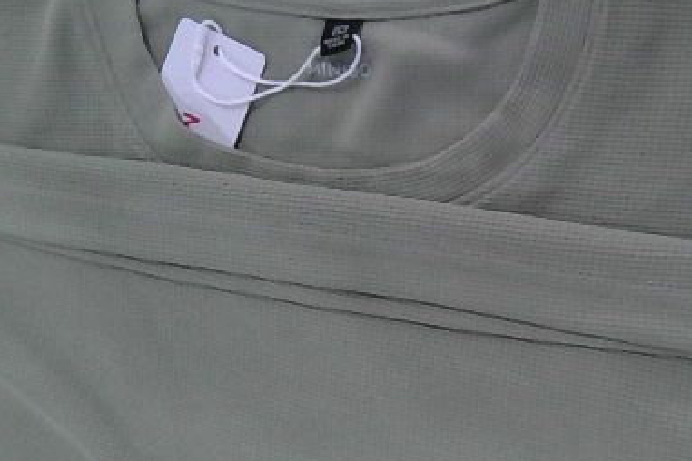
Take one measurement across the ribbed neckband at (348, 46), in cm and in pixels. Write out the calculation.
Physical size ≈ 18.7 cm
Edge pixels: (107, 62), (591, 31)
Apparent size = sqrt((591 - 107)^2 + (62 - 31)^2) = 485 px
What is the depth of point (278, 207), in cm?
31.9
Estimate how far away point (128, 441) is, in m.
0.347
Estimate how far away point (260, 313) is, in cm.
32.7
